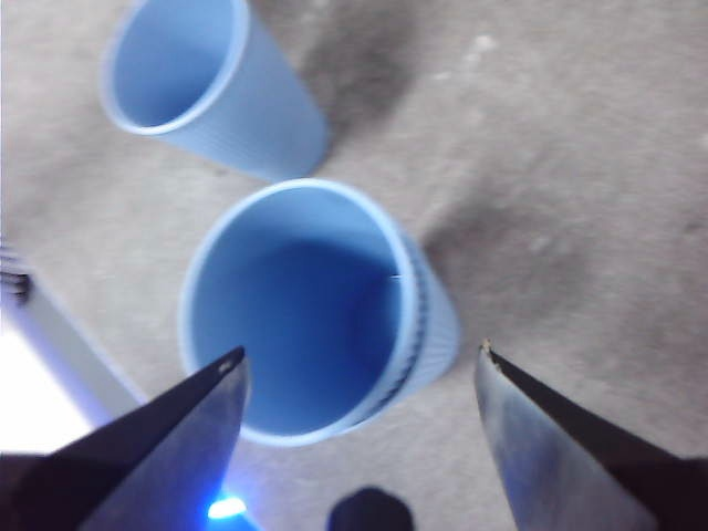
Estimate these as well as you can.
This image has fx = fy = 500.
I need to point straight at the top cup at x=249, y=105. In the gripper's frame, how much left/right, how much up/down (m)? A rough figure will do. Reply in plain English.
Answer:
The alignment correction needed for the top cup at x=249, y=105 in the gripper's frame is 0.05 m to the left and 0.06 m up.
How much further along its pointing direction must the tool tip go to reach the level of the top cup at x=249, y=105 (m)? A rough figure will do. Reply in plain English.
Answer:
Measured along the approach axis, the fingertips are short of the top cup at x=249, y=105 by 0.13 m.
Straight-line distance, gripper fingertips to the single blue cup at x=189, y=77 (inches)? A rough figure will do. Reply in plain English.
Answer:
Measured at the fingertips, my distance to the single blue cup at x=189, y=77 is 9 in.
